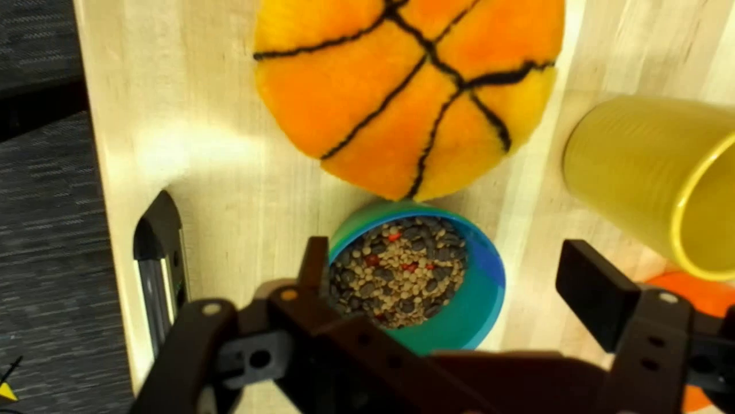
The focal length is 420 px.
From the camera's viewpoint, the farther of the spot at column 656, row 164 and the spot at column 12, row 229 is the spot at column 12, row 229.
